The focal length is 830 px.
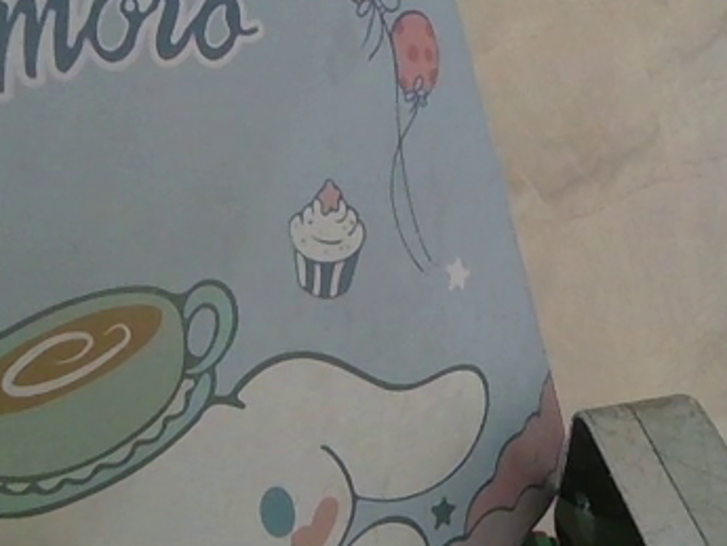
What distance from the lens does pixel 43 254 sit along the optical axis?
91 millimetres

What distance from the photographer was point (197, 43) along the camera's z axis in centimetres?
10.3

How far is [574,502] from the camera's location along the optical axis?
0.157 metres

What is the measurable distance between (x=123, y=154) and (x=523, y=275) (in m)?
0.082

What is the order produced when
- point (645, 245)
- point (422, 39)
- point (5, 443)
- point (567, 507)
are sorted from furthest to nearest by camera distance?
1. point (645, 245)
2. point (567, 507)
3. point (422, 39)
4. point (5, 443)

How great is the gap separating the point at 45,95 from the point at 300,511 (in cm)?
6.5

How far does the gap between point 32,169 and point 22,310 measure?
0.049 feet

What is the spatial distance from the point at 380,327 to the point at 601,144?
212mm

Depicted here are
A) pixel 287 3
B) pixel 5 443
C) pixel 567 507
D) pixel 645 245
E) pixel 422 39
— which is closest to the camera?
pixel 5 443

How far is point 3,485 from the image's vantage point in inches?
3.53

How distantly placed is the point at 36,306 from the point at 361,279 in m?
0.048

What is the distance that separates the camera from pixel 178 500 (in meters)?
0.104

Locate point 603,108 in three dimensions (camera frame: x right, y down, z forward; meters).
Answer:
(0.091, -0.062, 0.311)

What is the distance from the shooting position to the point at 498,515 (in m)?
0.153

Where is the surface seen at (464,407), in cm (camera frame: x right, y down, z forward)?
(1.8, 2.3, 14.3)

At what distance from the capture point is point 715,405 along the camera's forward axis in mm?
397

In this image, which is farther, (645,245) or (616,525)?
(645,245)

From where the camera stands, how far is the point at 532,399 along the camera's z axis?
15.7 centimetres

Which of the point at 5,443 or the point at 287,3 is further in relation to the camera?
the point at 287,3

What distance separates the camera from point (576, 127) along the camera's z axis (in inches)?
11.76

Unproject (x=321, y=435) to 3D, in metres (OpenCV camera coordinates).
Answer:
(-0.006, 0.024, 0.120)

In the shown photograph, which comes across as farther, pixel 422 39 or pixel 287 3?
pixel 422 39

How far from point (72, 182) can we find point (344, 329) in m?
0.045
